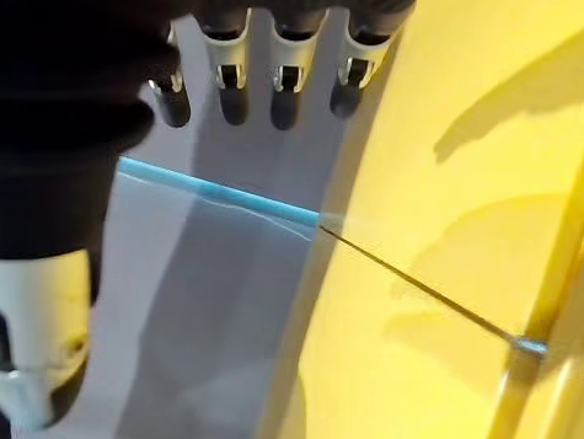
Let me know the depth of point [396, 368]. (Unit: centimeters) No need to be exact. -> Approx. 24 centimeters
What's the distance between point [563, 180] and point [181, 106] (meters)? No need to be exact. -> Approx. 0.17 meters
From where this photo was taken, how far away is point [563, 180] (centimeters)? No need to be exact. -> Approx. 16 centimeters
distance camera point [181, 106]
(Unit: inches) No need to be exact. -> Approx. 8 inches
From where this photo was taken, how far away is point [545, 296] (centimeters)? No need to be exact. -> Approx. 16 centimeters
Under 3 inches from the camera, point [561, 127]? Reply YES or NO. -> NO
